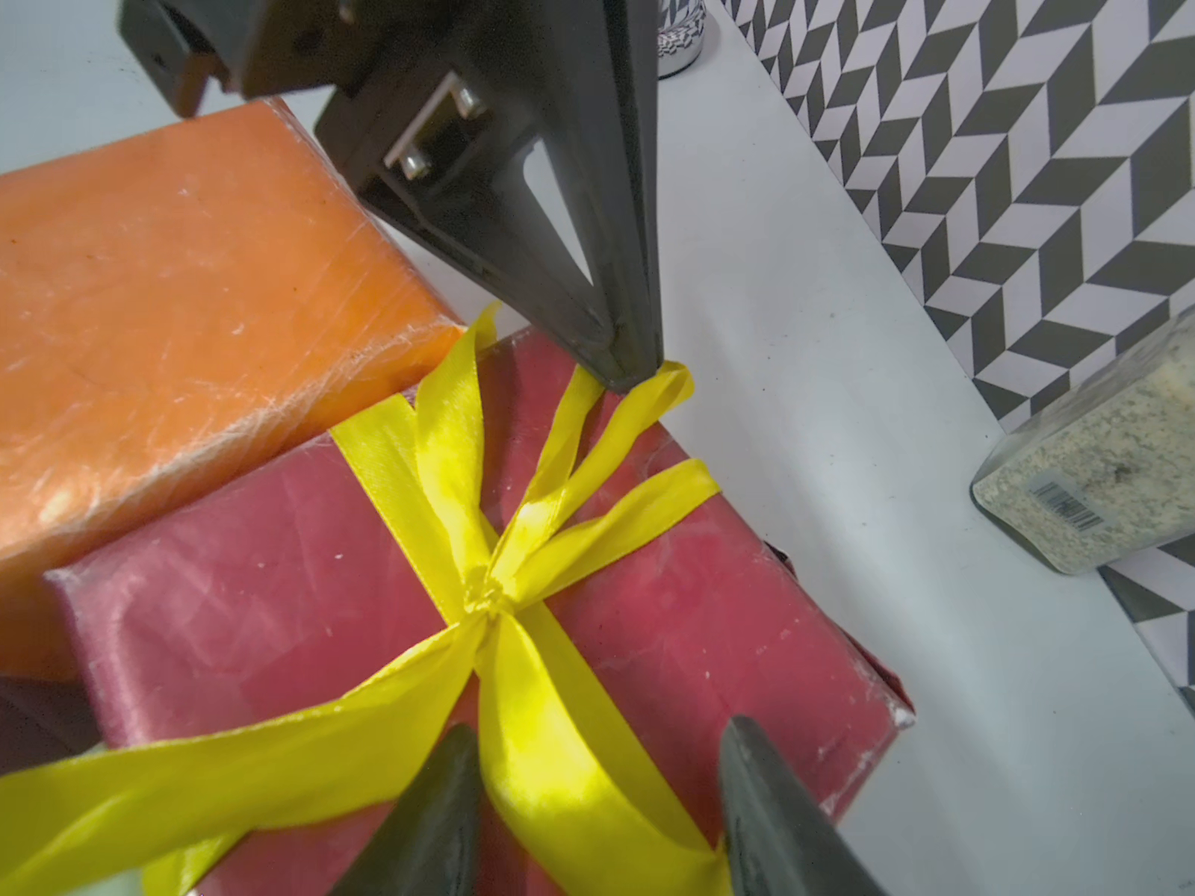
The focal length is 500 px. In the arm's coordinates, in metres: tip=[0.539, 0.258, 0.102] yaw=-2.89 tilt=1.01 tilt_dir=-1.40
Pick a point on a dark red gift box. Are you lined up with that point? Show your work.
Dark red gift box: pixel (668, 622)
Where the gripper would land if lowered vertically: (552, 747)
Offset right in the picture ≈ 0.026 m
Offset up in the picture ≈ 0.023 m
Picture right, in the arm's axes = (cos(yaw), sin(yaw)) = (cos(-2.89), sin(-2.89)) = (-0.969, -0.249)
Picture up, in the arm's axes = (-sin(yaw), cos(yaw)) = (0.249, -0.969)
Move = offset right · picture right + offset up · picture up = 0.026 · (-0.969, -0.249) + 0.023 · (0.249, -0.969) = (-0.019, -0.029) m
Target = tip + move = (0.539, 0.258) + (-0.019, -0.029) = (0.520, 0.229) m
Length of the move = √((-0.019)² + (-0.029)²) = 0.035 m
Lined up (within 0.02 m)? 0.035 ≥ 0.02, so no
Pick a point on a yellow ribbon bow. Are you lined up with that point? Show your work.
Yellow ribbon bow: pixel (488, 599)
Where the gripper would land if lowered vertically: (552, 747)
Offset right in the picture ≈ -0.014 m
Offset up in the picture ≈ 0.025 m
Picture right, in the arm's axes = (cos(yaw), sin(yaw)) = (cos(-2.89), sin(-2.89)) = (-0.969, -0.249)
Picture up, in the arm's axes = (-sin(yaw), cos(yaw)) = (0.249, -0.969)
Move = offset right · picture right + offset up · picture up = -0.014 · (-0.969, -0.249) + 0.025 · (0.249, -0.969) = (0.020, -0.021) m
Target = tip + move = (0.539, 0.258) + (0.020, -0.021) = (0.559, 0.237) m
Length of the move = √(0.020² + (-0.021)²) = 0.029 m
Lined up (within 0.02 m)? 0.029 ≥ 0.02, so no
